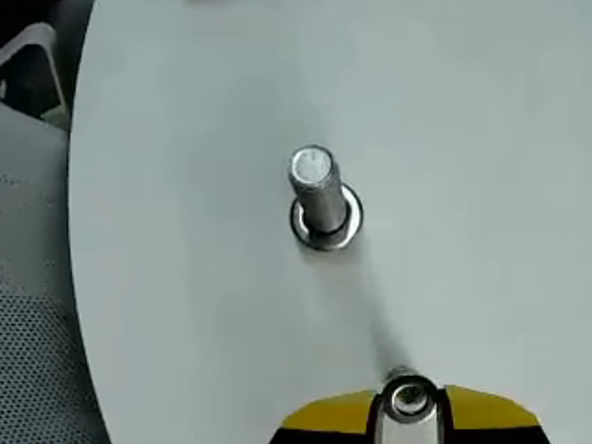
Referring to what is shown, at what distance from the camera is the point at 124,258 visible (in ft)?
0.735

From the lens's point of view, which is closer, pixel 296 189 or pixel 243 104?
pixel 296 189

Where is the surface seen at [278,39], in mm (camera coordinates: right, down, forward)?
(-18, -131, 262)

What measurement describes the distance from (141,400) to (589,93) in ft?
1.170

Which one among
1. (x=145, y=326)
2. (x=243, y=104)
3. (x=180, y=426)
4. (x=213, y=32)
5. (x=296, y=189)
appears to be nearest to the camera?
(x=296, y=189)

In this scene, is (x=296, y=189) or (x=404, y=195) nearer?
(x=296, y=189)

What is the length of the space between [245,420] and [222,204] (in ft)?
0.392

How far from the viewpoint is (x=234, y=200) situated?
8.78 inches

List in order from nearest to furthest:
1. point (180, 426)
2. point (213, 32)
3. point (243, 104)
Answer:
point (180, 426) → point (243, 104) → point (213, 32)

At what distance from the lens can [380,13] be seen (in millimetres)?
257

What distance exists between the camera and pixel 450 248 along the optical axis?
0.630 ft

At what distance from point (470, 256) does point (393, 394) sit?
10.3 centimetres

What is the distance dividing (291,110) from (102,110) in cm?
15.6

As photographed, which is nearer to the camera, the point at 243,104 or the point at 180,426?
the point at 180,426

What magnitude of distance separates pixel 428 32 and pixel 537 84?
8.7 centimetres

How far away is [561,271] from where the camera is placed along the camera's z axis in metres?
0.176

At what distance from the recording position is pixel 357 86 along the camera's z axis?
0.774 feet

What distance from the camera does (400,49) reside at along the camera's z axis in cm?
24.2

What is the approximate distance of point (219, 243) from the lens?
0.216 metres

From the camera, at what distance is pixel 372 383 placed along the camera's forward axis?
0.177 m

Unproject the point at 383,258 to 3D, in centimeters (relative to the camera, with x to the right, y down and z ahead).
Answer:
(4.5, 1.9, 19.7)

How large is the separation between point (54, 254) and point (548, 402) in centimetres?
32.6

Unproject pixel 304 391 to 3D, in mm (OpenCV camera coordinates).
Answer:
(1, 84, 182)
